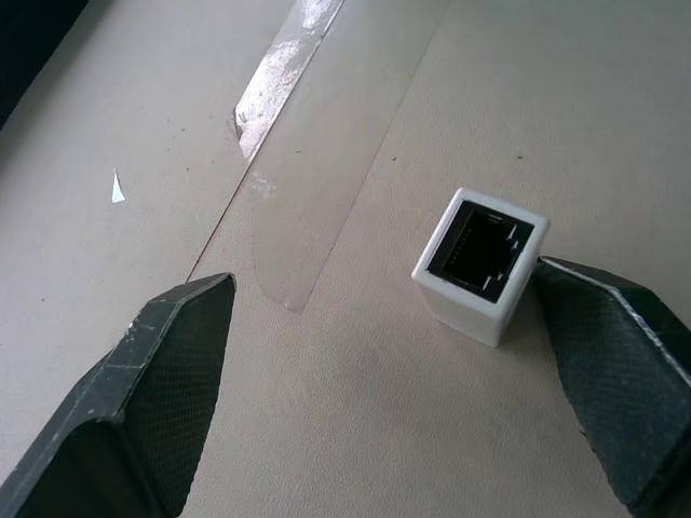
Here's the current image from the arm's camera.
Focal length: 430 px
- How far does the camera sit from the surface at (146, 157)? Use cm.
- 14.9 centimetres
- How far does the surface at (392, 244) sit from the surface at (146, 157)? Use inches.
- 3.7 inches
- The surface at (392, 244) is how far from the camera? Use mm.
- 114 millimetres
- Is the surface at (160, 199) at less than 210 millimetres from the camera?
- yep
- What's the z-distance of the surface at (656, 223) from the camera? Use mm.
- 95 millimetres
